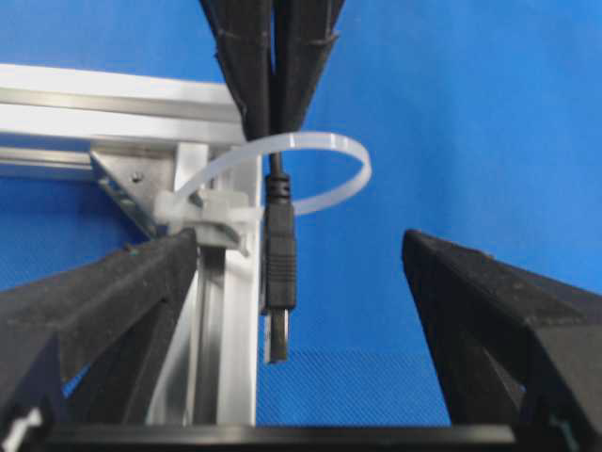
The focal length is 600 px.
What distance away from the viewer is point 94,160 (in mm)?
209

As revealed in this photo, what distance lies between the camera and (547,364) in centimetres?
7.7

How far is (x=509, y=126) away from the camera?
278mm

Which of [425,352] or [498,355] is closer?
[498,355]

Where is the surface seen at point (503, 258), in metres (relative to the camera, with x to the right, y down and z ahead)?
(0.085, 0.015, 0.239)

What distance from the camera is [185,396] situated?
0.548ft

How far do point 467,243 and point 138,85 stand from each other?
0.463 feet

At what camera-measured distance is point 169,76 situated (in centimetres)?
26.1

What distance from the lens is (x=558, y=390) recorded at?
0.074m

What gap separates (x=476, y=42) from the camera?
1.000 feet

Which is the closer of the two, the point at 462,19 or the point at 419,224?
the point at 419,224

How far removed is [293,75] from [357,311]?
0.097 metres

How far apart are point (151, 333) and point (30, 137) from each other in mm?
113

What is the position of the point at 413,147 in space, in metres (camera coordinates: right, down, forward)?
(0.054, -0.033, 0.262)

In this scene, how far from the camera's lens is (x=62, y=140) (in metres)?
0.207

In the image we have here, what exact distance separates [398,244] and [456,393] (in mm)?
119

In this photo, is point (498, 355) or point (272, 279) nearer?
point (498, 355)
